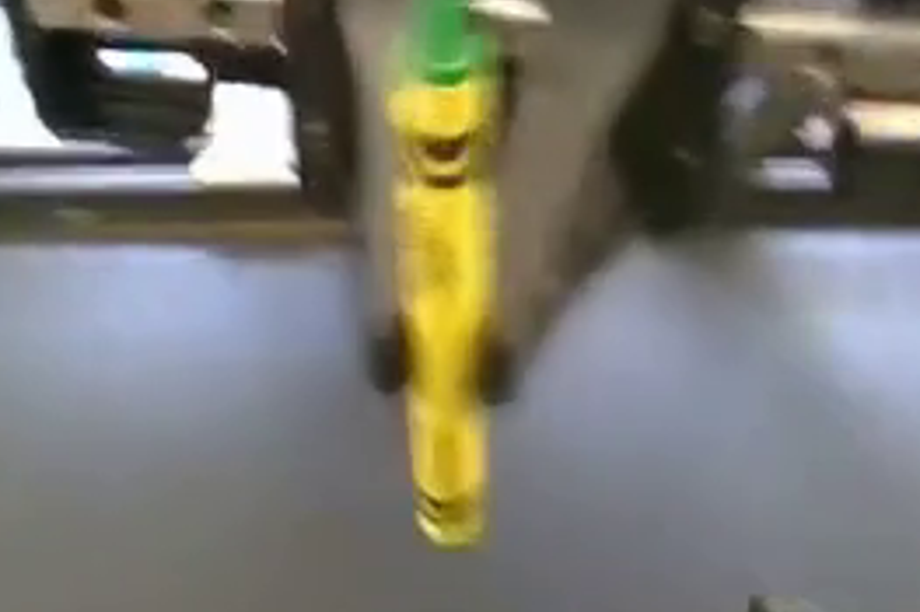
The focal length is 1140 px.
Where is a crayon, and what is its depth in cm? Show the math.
Location: (446, 271)
Endpoints: (398, 238), (496, 240)
Apparent size = sqrt((496 - 398)**2 + (240 - 238)**2) = 98 px
Physical size ~ 1.1 cm
Depth = focal length * physical size / apparent size = 1140 * 1.1 / 98 = 12.8 cm
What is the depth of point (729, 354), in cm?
37.3
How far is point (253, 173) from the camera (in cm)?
48.2
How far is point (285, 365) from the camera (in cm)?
37.8
